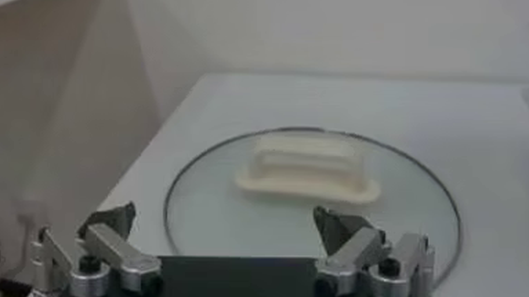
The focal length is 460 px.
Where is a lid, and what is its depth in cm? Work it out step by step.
Pixel: (227, 220)
Endpoints: (173, 184), (458, 213)
Size in the image = √((458 - 173)² + (213 - 184)²) = 286 px
True size ≈ 28.3 cm
Depth = focal length · true size / size in the image = 460 · 28.3 / 286 = 45.5 cm
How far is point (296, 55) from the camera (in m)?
0.73
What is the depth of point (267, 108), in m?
0.65
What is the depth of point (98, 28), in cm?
82.8
